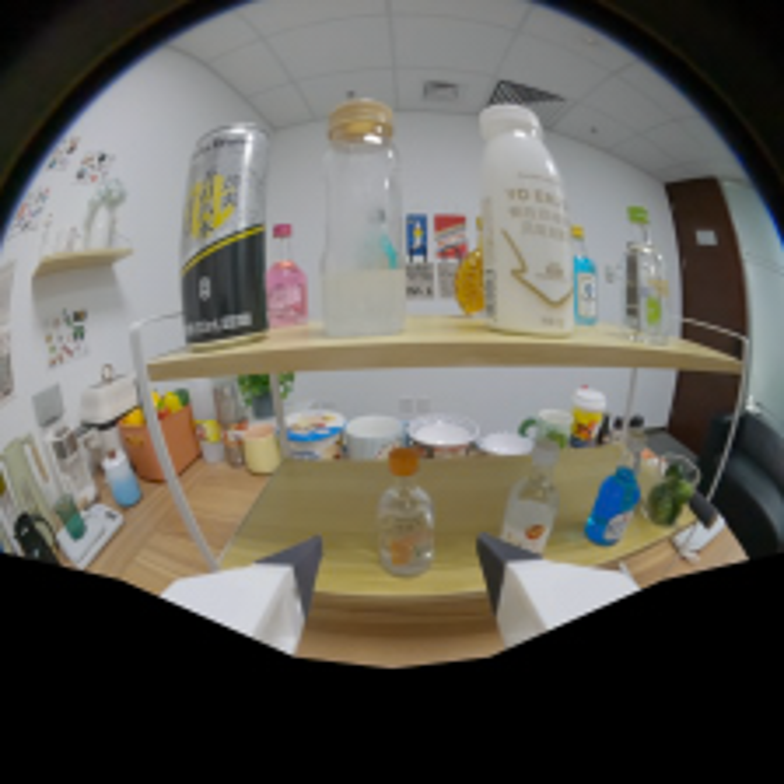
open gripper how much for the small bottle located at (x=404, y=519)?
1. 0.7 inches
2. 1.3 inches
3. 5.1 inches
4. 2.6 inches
2
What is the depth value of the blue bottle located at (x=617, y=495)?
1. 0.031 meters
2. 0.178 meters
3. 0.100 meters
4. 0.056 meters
2
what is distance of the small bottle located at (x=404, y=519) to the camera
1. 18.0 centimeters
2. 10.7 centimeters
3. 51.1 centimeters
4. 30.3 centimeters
1
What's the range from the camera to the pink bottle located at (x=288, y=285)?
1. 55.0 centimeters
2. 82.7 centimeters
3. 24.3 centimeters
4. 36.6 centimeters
3
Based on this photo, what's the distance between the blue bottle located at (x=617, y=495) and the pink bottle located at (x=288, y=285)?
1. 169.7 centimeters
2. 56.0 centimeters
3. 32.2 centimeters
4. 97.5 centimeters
3
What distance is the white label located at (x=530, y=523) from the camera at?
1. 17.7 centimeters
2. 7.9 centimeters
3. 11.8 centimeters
1
